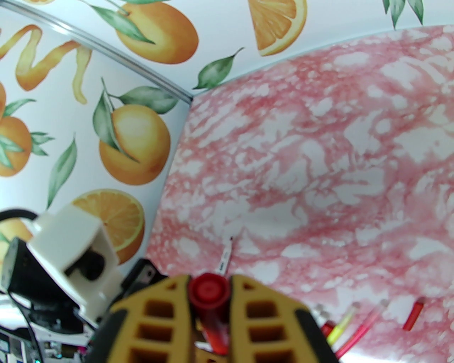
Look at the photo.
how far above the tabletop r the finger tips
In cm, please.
about 27.3 cm

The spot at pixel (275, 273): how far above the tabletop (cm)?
about 0.0 cm

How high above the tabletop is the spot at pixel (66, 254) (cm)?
about 32.8 cm

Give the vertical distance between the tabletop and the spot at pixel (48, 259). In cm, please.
about 33.7 cm

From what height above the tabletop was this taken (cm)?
about 34.5 cm

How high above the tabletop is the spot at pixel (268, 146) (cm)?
about 0.0 cm

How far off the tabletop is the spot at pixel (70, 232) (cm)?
about 32.7 cm

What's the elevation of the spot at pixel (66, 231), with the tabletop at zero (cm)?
about 32.9 cm

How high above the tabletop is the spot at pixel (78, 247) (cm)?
about 32.2 cm

